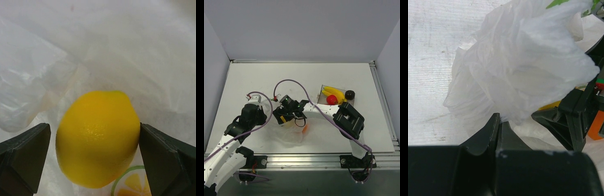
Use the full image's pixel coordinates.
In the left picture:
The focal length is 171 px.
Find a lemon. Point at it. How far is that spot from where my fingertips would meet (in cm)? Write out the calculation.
Where the fingertips would meet: at (90, 124), depth: about 14.9 cm
Lemon: at (99, 149), depth: about 12.0 cm
Ahead = object depth - fingertip depth = 12.0 - 14.9 = -2.9 cm
Right of the fingertips: about 0.7 cm
Down from the fingertips: about 1.4 cm
Distance = sqrt(ahead^2 + right^2 + down^2) = sqrt((-2.9)^2 + 0.7^2 + 1.4^2) = 3.3 cm
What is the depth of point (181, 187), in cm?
7.3
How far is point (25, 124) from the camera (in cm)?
19.7
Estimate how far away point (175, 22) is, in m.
0.14
